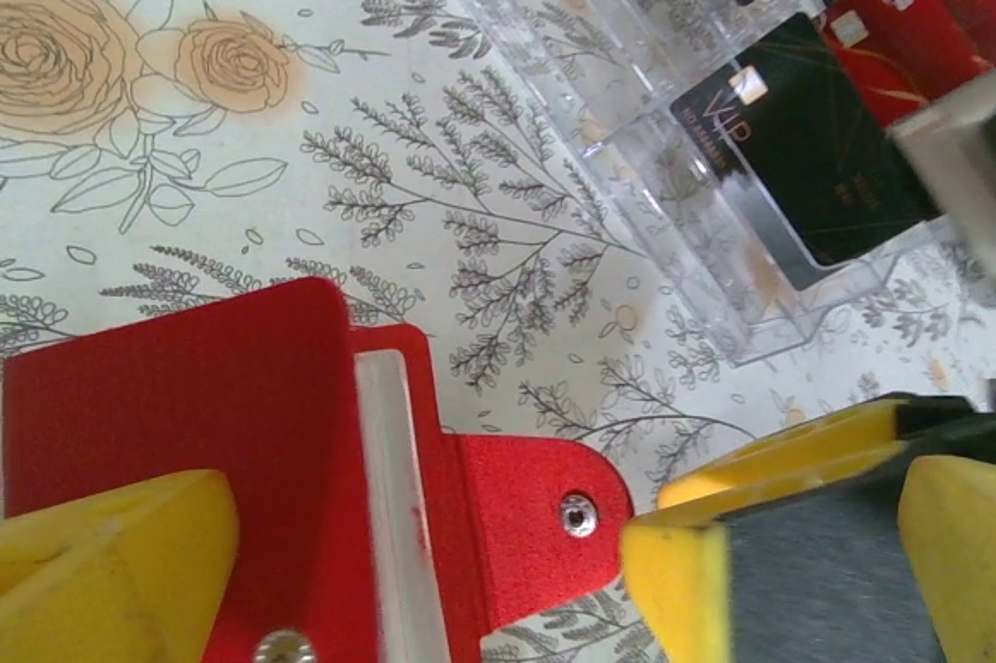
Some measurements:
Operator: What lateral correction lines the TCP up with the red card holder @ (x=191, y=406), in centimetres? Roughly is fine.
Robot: Around 6 centimetres to the left.
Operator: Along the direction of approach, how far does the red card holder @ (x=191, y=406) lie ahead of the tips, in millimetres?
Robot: The red card holder @ (x=191, y=406): 10 millimetres.
